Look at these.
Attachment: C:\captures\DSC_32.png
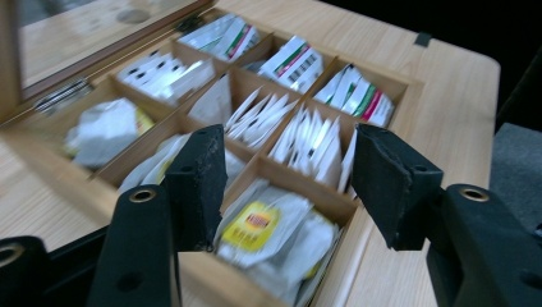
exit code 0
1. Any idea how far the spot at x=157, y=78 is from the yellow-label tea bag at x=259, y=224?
16.2 centimetres
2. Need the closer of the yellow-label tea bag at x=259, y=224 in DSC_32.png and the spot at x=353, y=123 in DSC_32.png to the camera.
The yellow-label tea bag at x=259, y=224 in DSC_32.png
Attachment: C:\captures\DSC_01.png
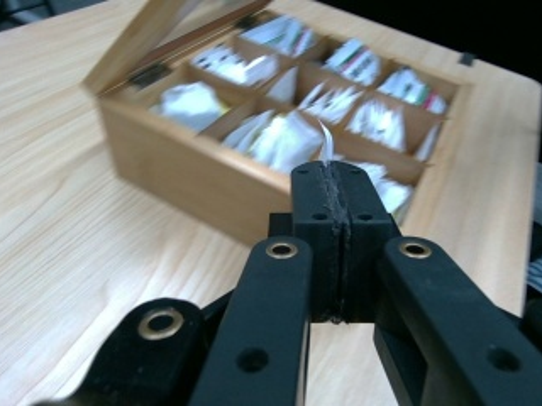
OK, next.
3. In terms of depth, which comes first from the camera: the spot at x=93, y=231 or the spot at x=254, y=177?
The spot at x=254, y=177
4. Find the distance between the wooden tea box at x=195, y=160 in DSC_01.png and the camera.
24.1 centimetres
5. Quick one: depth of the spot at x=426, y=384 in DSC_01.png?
5.9 centimetres
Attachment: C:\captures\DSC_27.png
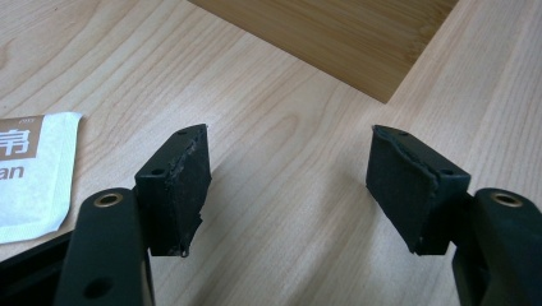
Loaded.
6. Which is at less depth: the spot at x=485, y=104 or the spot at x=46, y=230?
The spot at x=46, y=230
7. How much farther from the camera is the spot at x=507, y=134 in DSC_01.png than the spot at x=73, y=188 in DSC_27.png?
31.3 centimetres
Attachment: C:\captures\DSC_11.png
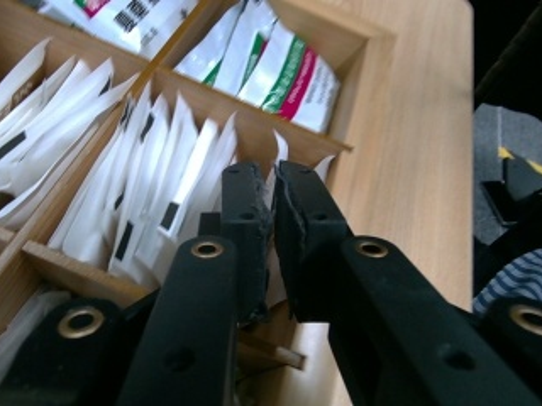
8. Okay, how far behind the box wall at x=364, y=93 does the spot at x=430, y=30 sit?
19.1 centimetres
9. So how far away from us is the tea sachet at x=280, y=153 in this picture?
12.6 centimetres
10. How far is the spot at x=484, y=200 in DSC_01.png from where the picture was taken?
33.4 centimetres
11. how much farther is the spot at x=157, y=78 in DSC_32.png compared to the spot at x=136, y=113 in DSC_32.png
3.3 centimetres
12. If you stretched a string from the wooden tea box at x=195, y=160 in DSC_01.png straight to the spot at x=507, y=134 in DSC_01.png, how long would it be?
37.5 centimetres
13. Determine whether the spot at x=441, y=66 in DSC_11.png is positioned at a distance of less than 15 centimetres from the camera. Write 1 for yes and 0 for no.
0
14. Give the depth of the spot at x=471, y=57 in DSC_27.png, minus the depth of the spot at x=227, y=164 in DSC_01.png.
-8.5 centimetres
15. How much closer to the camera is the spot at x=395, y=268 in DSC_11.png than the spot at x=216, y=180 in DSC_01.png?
17.2 centimetres
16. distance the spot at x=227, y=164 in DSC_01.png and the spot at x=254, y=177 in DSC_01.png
1.9 centimetres
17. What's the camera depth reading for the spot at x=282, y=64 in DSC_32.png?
24.0 centimetres
